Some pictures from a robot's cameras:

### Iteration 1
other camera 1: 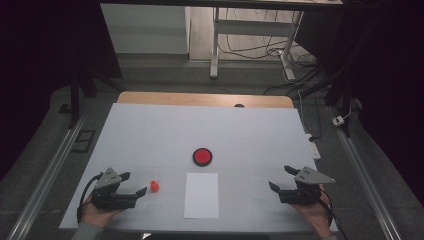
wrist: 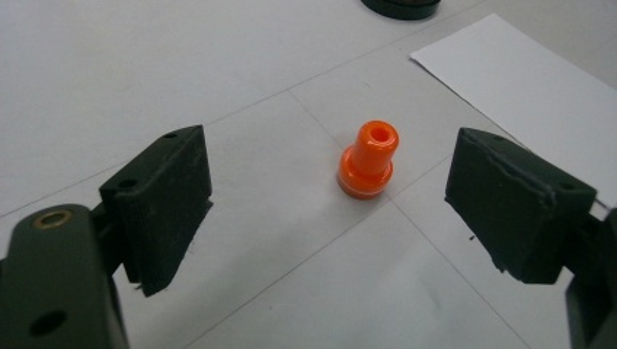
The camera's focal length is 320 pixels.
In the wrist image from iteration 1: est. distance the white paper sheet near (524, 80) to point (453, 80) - 2.2 inches
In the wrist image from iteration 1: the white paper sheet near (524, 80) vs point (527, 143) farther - The white paper sheet near (524, 80)

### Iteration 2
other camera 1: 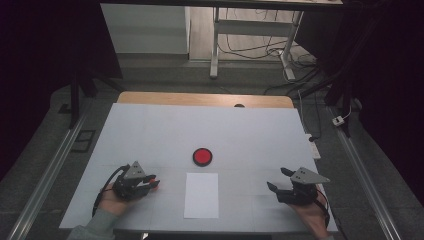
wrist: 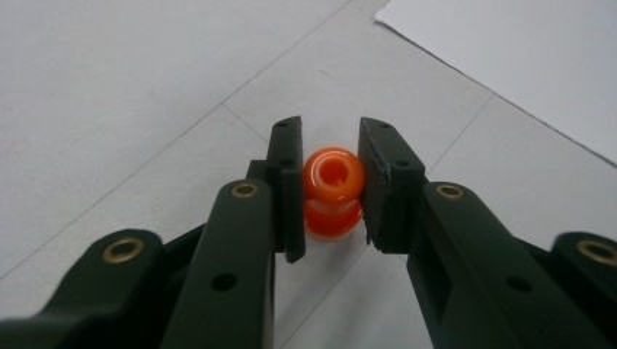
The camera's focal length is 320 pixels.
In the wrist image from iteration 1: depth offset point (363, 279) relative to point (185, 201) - 2.0 inches
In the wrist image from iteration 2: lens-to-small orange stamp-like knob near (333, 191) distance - 4.0 inches
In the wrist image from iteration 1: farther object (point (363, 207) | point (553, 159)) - Point (553, 159)
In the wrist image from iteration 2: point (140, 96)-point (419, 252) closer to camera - Point (419, 252)
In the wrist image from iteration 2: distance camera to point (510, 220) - 5.0 inches
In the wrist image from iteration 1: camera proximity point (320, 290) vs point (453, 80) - Point (320, 290)
